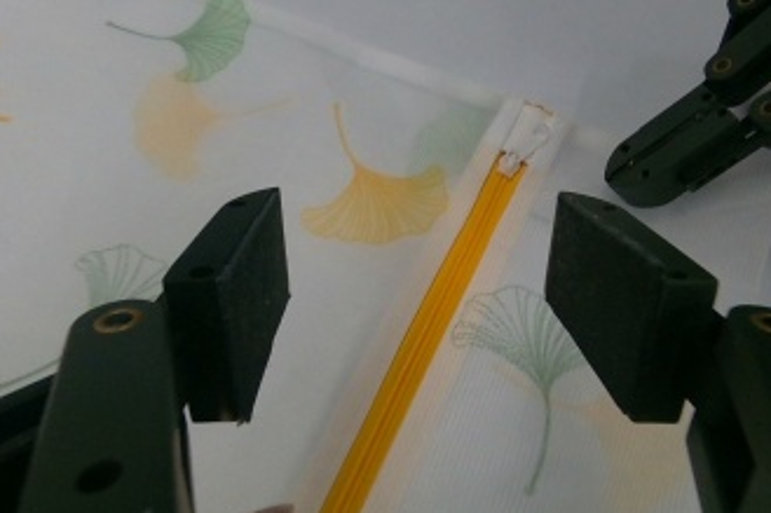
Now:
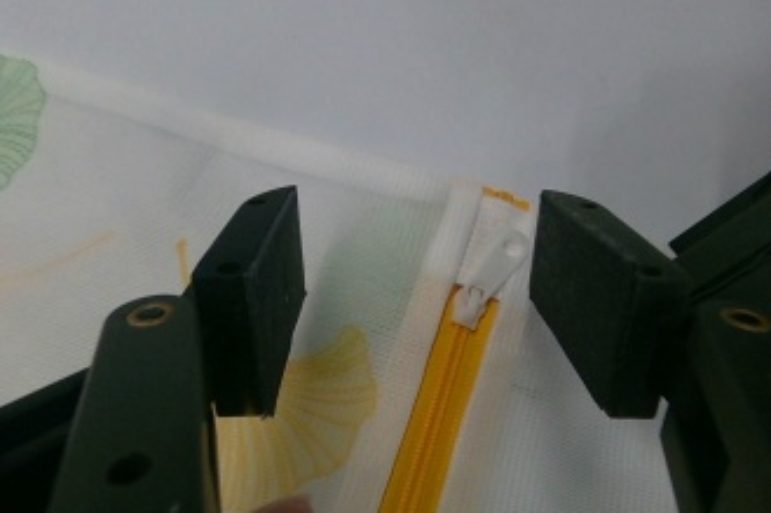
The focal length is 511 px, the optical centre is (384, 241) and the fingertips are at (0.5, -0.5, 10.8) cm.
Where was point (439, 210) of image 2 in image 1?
[493, 114]
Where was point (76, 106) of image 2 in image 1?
[268, 28]
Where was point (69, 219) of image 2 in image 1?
[264, 89]
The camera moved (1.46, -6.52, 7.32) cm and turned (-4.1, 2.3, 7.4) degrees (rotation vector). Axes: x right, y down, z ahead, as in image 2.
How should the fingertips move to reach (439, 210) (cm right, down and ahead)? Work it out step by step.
Match in image 1: (493, 114)
Lens distortion: small
Corrected for the turn = (493, 114) rotated by (4.1, -2.3, -7.4) degrees = (454, 64)
Parallax in y = 64 - 210 = -146 px
Pixels from centre = 64 - 241 = -177 px
Depth = (focal length * move down - pixels from centre * move ahead) / parallax = (511 * (-6.52) - (-177) * 7.32) / (-146) = (-3331.72 - (-1295.64)) / (-146) = -2036.08 / (-146) = 13.9 cm
Right of the camera = (x - centre x) * depth / focal length = (439 - 384) * 13.9 / 511 = 1.5 cm
Down from the camera = (y - centre y) * depth / focal length = (210 - 241) * 13.9 / 511 = -0.8 cm
Offset = (right, down, depth) - fingertips = (1.5, -0.8, 13.9) - (0.5, -0.5, 10.8) = (1.0, -0.3, 3.1) cm
Between the fingers? no
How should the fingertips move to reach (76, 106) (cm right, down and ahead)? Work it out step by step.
Match in image 1: (268, 28)
Lens distortion: small
Corrected for the turn = (268, 28) rotated by (4.1, -2.3, -7.4) degrees = (212, 0)
Parallax in x = 212 - 76 = 136 px
Pixels from centre = 212 - 384 = -172 px
Depth = (focal length * move right - pixels from centre * move ahead) / parallax = (511 * 1.46 - (-172) * 7.32) / 136 = (746.06 - (-1259.04)) / 136 = 2005.1 / 136 = 14.7 cm
Right of the camera = (x - centre x) * depth / focal length = (76 - 384) * 14.7 / 511 = -8.9 cm
Down from the camera = (y - centre y) * depth / focal length = (106 - 241) * 14.7 / 511 = -3.9 cm
Offset = (right, down, depth) - fingertips = (-8.9, -3.9, 14.7) - (0.5, -0.5, 10.8) = (-9.4, -3.4, 3.9) cm
Between the fingers? no
